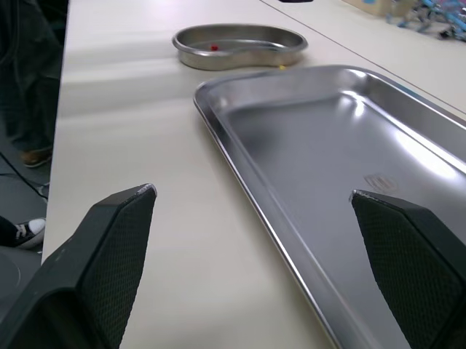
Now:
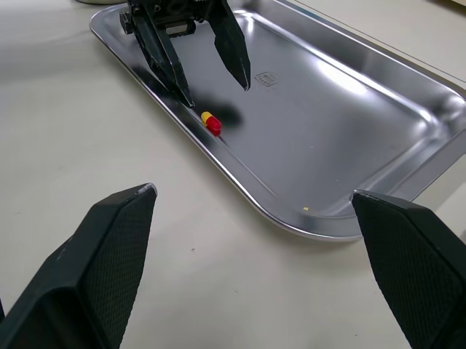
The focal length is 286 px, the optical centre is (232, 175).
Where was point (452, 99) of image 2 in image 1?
out of view
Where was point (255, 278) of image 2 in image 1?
out of view
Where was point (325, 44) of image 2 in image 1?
[457, 148]
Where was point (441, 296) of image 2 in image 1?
on the gripper
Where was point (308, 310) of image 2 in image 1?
out of view
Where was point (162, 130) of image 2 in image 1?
[249, 234]
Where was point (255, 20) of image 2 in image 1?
[366, 105]
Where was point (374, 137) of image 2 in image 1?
out of view
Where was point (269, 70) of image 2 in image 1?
[382, 171]
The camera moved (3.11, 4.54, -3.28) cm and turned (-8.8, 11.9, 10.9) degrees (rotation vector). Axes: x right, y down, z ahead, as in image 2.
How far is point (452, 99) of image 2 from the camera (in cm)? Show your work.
In image 1: out of view, so can't triangulate
Estimated depth ≈ 21.9 cm
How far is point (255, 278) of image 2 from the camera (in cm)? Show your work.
In image 1: out of view, so can't triangulate
Estimated depth ≈ 14.4 cm
